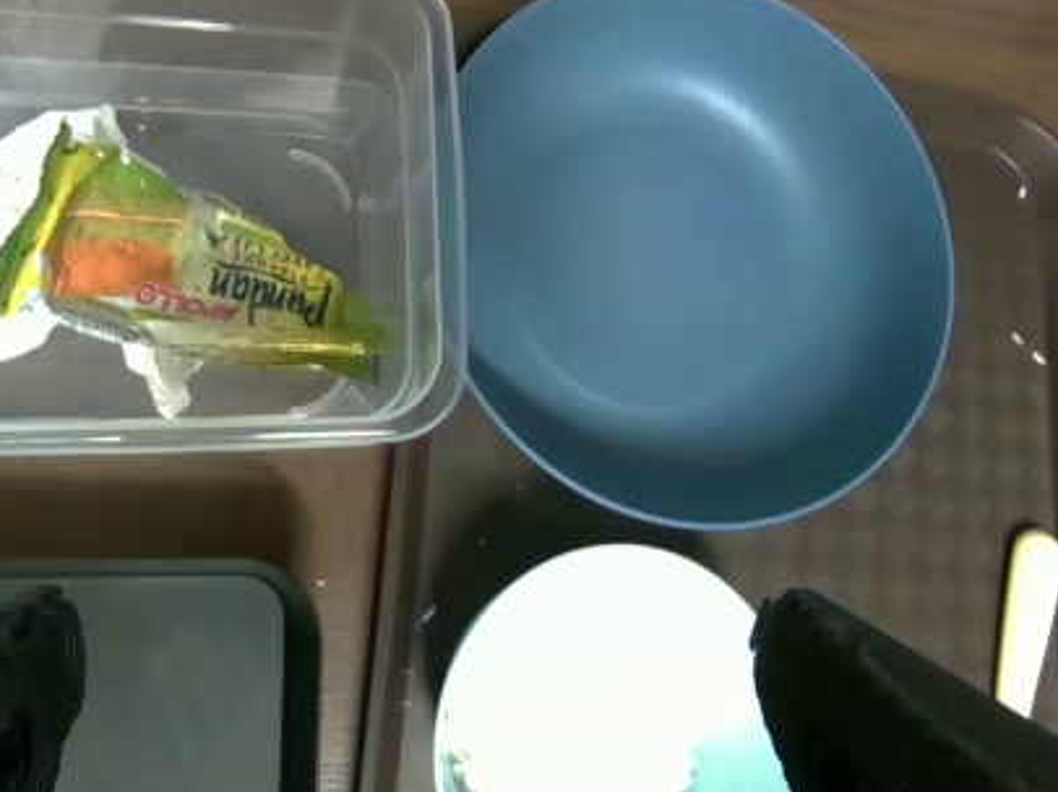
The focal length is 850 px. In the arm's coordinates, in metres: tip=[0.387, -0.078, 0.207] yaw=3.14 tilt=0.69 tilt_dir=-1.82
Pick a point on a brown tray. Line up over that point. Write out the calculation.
Brown tray: pixel (999, 465)
Spot straight below the gripper: (294, 550)
Gap right in the image ≈ 0.294 m
Gap up in the image ≈ 0.034 m
Image right, in the arm's axes = (cos(yaw), sin(yaw)) = (cos(3.14), sin(3.14)) = (-1.000, 0.002)
Image up, in the arm's axes = (-sin(yaw), cos(yaw)) = (-0.002, -1.000)
Move = gap right × image right + gap up × image up = 0.294 × (-1.000, 0.002) + 0.034 × (-0.002, -1.000) = (-0.294, -0.033) m
Goal = tip + move = (0.387, -0.078) + (-0.294, -0.033) = (0.093, -0.111) m
Length of the move = √((-0.294)² + (-0.033)²) = 0.296 m
Already lined up (within 0.02 m)? 0.296 ≥ 0.02, so no
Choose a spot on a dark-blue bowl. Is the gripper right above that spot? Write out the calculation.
Dark-blue bowl: pixel (710, 227)
Spot straight below the gripper: (294, 550)
Gap right in the image ≈ 0.165 m
Gap up in the image ≈ 0.130 m
Image right, in the arm's axes = (cos(yaw), sin(yaw)) = (cos(3.14), sin(3.14)) = (-1.000, 0.002)
Image up, in the arm's axes = (-sin(yaw), cos(yaw)) = (-0.002, -1.000)
Move = gap right × image right + gap up × image up = 0.165 × (-1.000, 0.002) + 0.130 × (-0.002, -1.000) = (-0.165, -0.130) m
Goal = tip + move = (0.387, -0.078) + (-0.165, -0.130) = (0.222, -0.208) m
Length of the move = √((-0.165)² + (-0.130)²) = 0.210 m
Lined up (within 0.02 m)? 0.210 ≥ 0.02, so no
